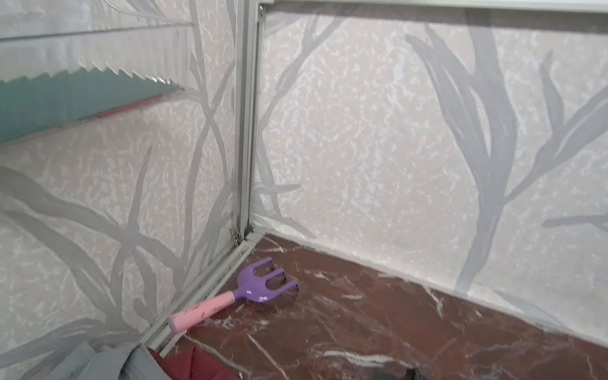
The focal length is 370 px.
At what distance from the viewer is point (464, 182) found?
0.614 m

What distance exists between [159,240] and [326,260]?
11.58 inches

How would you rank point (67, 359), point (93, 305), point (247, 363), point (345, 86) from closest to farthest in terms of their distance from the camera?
point (67, 359), point (93, 305), point (247, 363), point (345, 86)

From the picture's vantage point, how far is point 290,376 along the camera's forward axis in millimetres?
457

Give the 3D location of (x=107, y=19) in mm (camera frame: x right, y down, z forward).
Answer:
(-199, -163, 351)

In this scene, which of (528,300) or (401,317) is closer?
(401,317)

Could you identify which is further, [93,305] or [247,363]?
[247,363]

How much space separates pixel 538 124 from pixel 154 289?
560 millimetres

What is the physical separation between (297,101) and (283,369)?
39.2cm

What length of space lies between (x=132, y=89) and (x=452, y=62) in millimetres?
444

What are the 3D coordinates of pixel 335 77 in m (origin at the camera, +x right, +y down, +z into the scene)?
(0.040, -0.160, 0.610)

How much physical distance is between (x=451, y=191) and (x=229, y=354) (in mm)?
398

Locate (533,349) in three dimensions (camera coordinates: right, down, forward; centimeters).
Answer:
(29.4, 20.2, 56.8)

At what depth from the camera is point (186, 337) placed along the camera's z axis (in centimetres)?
47.3

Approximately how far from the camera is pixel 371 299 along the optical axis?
0.603 meters

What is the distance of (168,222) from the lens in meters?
0.531

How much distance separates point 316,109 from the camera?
638 millimetres

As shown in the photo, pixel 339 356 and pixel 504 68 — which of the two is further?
pixel 504 68

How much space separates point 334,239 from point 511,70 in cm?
34.3

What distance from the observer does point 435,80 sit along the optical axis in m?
0.574

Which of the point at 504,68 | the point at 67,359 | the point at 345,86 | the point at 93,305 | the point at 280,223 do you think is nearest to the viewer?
the point at 67,359

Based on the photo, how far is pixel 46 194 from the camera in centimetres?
32.0

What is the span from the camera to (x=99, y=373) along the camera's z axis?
0.327 m
